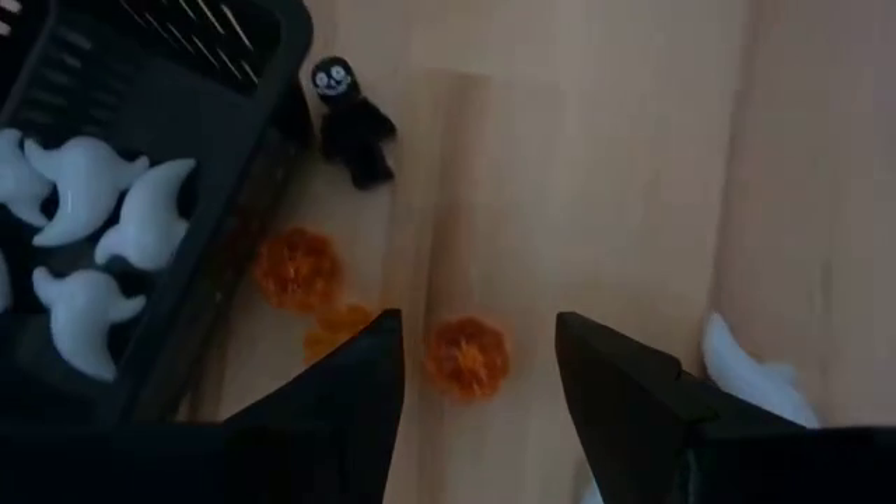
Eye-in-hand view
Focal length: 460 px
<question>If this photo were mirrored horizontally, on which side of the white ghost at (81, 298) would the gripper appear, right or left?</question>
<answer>Left</answer>
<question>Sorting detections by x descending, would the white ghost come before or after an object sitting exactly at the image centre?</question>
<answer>After</answer>
